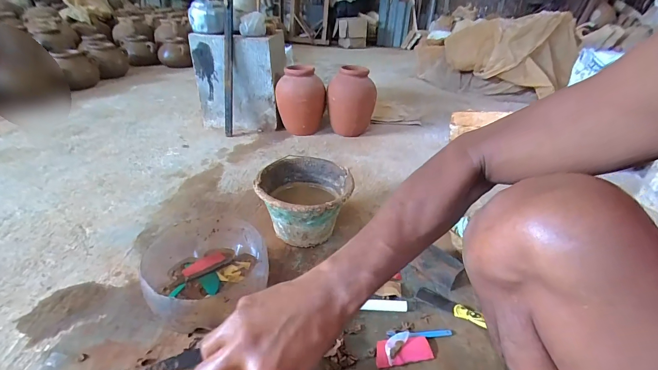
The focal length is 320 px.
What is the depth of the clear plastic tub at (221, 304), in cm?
69.1
